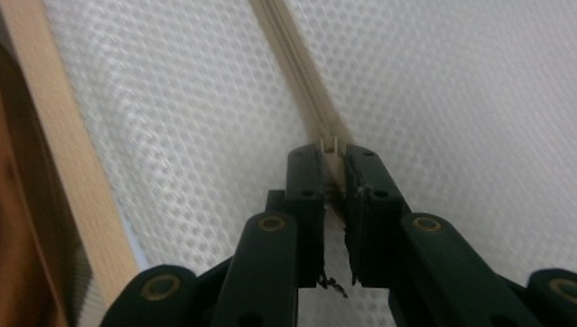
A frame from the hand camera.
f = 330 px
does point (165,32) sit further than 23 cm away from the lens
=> no
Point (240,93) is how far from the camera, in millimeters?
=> about 112 mm
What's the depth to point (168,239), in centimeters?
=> about 10.2 cm
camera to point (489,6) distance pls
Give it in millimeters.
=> about 135 mm
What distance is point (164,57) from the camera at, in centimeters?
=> about 11.4 cm
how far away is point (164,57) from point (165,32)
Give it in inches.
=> about 0.4 in
